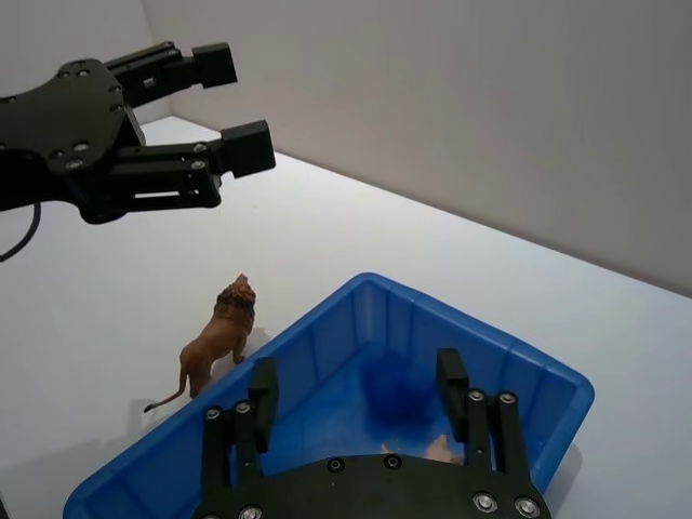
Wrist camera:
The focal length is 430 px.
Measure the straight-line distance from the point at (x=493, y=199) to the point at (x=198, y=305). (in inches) 13.9 inches
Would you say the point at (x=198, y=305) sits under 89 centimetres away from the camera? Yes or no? yes
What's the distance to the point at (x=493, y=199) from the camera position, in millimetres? 504 millimetres
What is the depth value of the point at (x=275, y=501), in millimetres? 102 millimetres
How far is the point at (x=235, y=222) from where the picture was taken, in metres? 0.555 metres
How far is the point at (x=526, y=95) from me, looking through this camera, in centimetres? 42.3 centimetres
